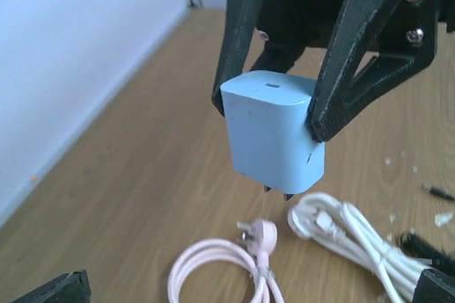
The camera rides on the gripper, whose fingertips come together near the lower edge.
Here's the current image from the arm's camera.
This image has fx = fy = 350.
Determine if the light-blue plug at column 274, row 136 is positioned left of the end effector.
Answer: no
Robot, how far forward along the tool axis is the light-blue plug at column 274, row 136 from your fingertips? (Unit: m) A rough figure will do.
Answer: around 0.06 m
